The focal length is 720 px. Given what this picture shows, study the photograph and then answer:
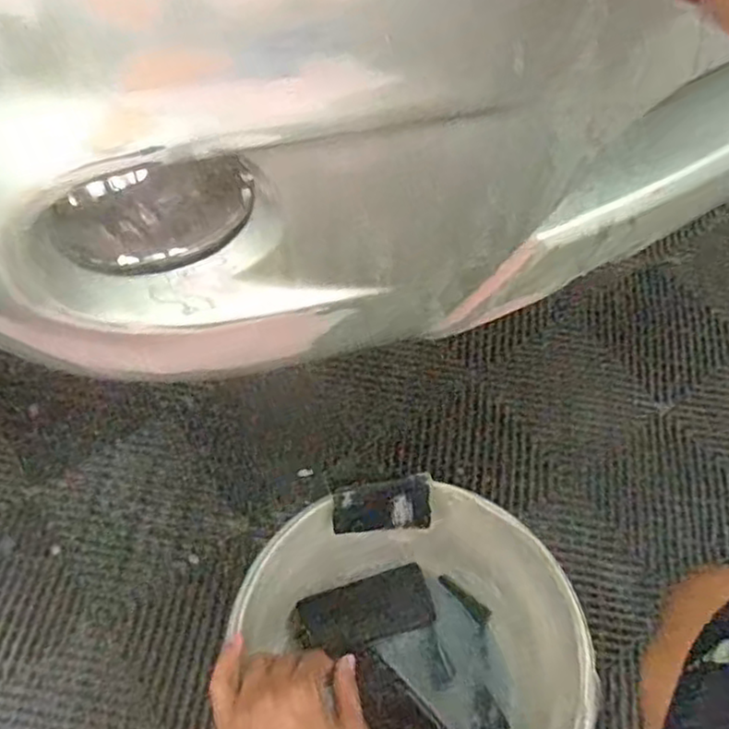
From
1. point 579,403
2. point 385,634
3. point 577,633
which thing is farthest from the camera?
point 579,403

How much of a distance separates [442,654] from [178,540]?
1.216ft

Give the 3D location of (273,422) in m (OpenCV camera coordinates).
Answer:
(-0.128, 0.081, 1.019)

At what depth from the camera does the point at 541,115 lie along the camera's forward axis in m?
0.370

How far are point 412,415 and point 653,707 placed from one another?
1.650 ft

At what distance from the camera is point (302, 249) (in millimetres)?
421

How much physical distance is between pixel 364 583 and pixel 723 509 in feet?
1.802

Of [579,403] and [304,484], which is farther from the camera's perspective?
[579,403]

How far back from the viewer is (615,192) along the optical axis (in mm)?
516

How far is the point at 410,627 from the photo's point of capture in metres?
0.781

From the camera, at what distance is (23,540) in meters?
0.922

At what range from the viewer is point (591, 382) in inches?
43.49

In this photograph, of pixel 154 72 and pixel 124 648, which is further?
pixel 124 648

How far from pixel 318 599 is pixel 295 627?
4.0cm

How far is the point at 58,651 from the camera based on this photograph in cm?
86.4

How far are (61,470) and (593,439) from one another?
74.4cm

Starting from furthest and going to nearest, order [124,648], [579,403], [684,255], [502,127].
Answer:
[684,255] > [579,403] > [124,648] > [502,127]

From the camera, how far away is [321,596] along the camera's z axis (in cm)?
80.6

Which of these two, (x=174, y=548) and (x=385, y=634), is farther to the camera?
(x=174, y=548)

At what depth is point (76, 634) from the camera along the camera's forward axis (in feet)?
2.867

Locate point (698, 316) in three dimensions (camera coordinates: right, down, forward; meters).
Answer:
(0.548, -0.080, 1.190)

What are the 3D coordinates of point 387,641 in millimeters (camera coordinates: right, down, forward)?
(24, 296, 772)

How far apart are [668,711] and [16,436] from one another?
84.9cm
